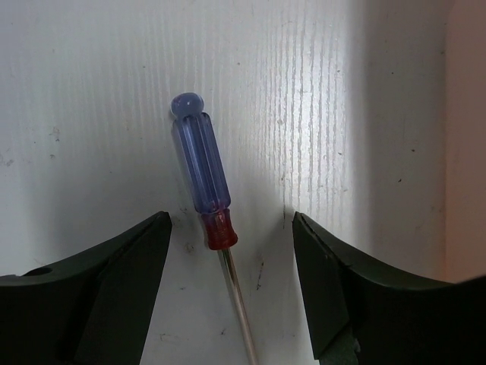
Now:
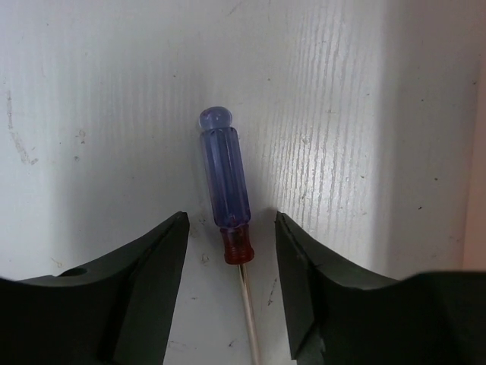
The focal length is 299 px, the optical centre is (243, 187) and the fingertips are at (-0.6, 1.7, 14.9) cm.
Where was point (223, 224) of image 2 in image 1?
[203, 210]
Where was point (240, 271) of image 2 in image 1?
[224, 256]
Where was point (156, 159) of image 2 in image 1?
[132, 151]
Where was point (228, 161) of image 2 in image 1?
[202, 147]
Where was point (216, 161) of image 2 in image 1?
[191, 147]
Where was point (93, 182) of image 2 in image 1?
[71, 179]
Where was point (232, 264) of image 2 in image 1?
[216, 249]
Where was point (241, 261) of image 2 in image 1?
[225, 246]
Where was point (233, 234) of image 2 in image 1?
[214, 219]
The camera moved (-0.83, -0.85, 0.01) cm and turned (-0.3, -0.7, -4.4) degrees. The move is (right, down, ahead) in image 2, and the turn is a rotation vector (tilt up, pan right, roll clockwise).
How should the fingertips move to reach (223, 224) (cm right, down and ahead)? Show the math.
Same point in image 1: (203, 210)
Lens distortion: small
Corrected for the turn = (203, 210) rotated by (0.3, 0.7, 4.4) degrees = (205, 205)
Shift in y = 205 - 224 = -19 px
Pixels from centre = 205 - 187 = 18 px
Depth = (focal length * move down - pixels from centre * move ahead) / shift = (299 * (-0.85) - 18 * 0.01) / (-19) = (-254.15 - 0.18) / (-19) = -254.33 / (-19) = 13.4 cm
Right of the camera = (x - centre x) * depth / focal length = (223 - 243) * 13.4 / 299 = -0.9 cm
Down from the camera = (y - centre y) * depth / focal length = (224 - 187) * 13.4 / 299 = 1.7 cm
Offset = (right, down, depth) - fingertips = (-0.9, 1.7, 13.4) - (-0.6, 1.7, 14.9) = (-0.3, 0.0, -1.5) cm
Would closing now pinch that exact spot? maybe
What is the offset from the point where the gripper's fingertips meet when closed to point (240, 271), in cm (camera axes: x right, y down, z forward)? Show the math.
Same point in image 1: (224, 256)
Lens distortion: small
Corrected for the turn = (224, 256) rotated by (0.3, 0.7, 4.4) degrees = (223, 253)
Shift in y = 253 - 271 = -18 px
Pixels from centre = 253 - 187 = 66 px
Depth = (focal length * move down - pixels from centre * move ahead) / shift = (299 * (-0.85) - 66 * 0.01) / (-18) = (-254.15 - 0.66) / (-18) = -254.81 / (-18) = 14.2 cm
Right of the camera = (x - centre x) * depth / focal length = (240 - 243) * 14.2 / 299 = -0.1 cm
Down from the camera = (y - centre y) * depth / focal length = (271 - 187) * 14.2 / 299 = 4.0 cm
Offset = (right, down, depth) - fingertips = (-0.1, 4.0, 14.2) - (-0.6, 1.7, 14.9) = (0.5, 2.3, -0.7) cm
Would closing now pinch that exact spot? yes
